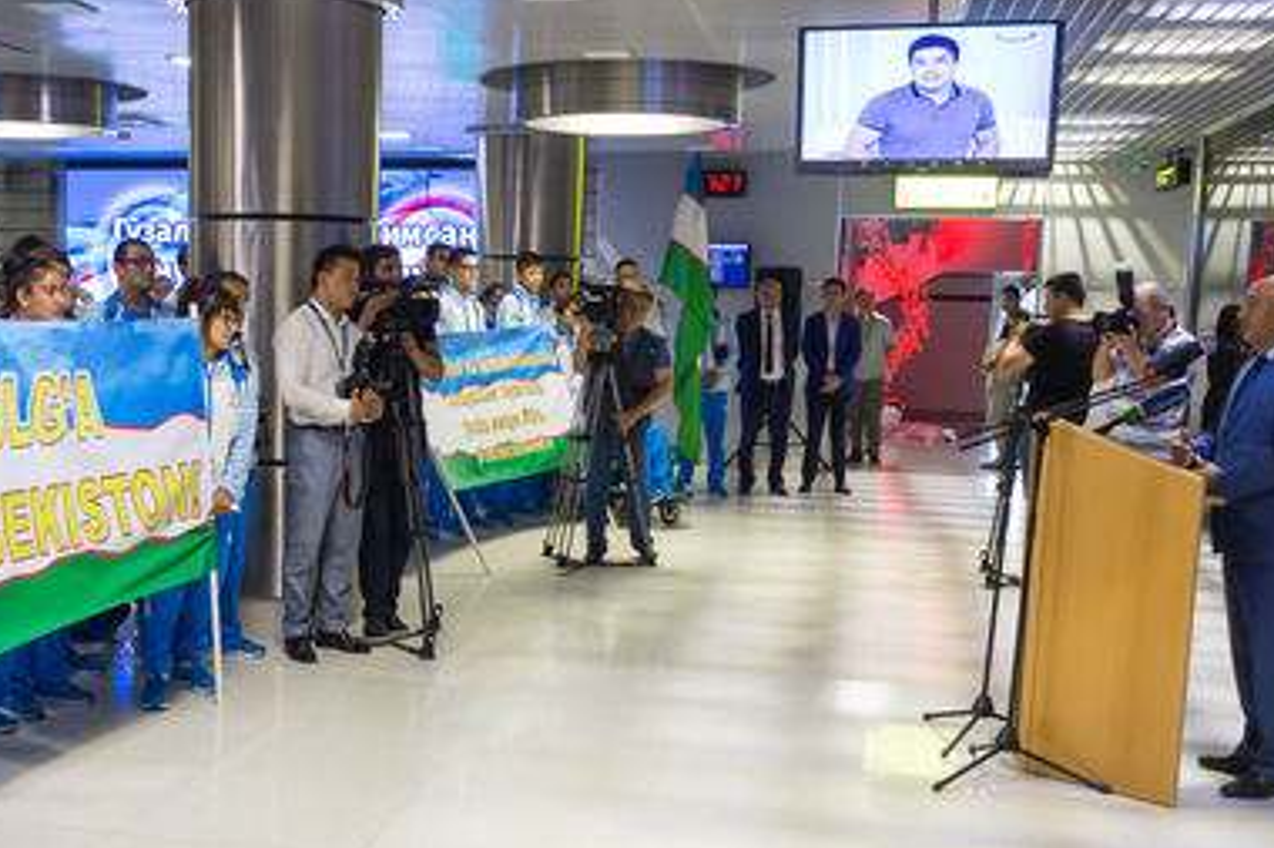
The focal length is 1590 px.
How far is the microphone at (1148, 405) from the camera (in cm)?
570.7
